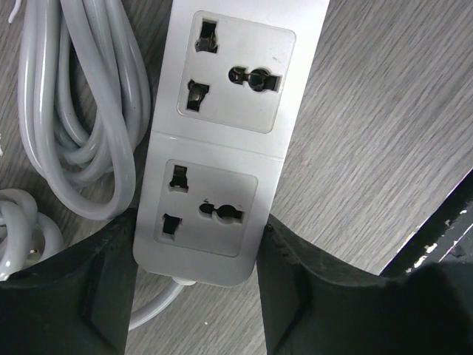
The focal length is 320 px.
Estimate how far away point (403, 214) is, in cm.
15.0
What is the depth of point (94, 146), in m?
0.127
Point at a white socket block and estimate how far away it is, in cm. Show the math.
Location: (241, 42)
Edge pixels: (153, 121), (287, 145)
Size in the image = √((287 − 153)² + (145 − 121)²) = 136 px
Physical size ≈ 4.8 cm
Depth = focal length × physical size ÷ size in the image = 320 × 4.8 ÷ 136 = 11.3 cm
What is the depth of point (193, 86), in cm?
11.0
